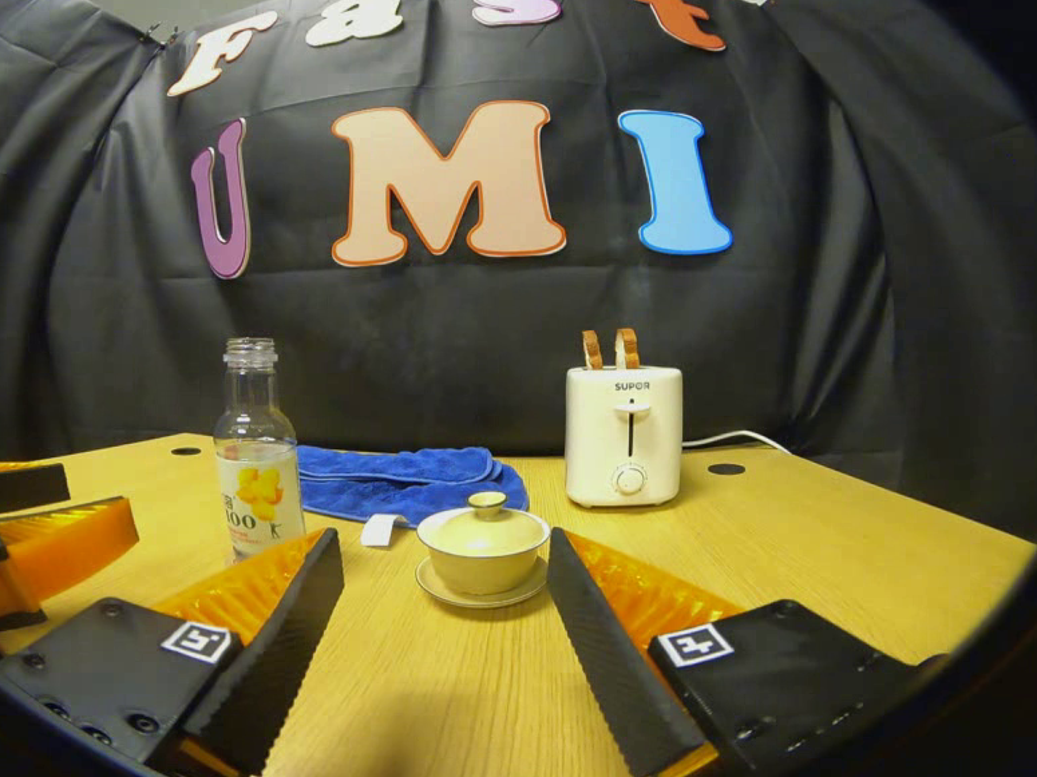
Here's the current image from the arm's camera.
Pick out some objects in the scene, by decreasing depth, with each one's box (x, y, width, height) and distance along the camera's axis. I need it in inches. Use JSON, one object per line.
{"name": "purple letter U", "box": [191, 119, 59, 161], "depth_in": 26.6}
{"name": "orange letter M", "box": [332, 100, 235, 166], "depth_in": 25.3}
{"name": "blue letter I", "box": [618, 110, 115, 144], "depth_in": 24.0}
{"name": "blue towel", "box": [298, 445, 229, 83], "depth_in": 19.3}
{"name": "white toaster", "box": [565, 332, 117, 175], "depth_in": 16.7}
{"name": "clear glass bottle", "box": [214, 337, 91, 223], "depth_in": 10.6}
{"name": "pale yellow lidded bowl", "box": [416, 491, 134, 104], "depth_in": 9.6}

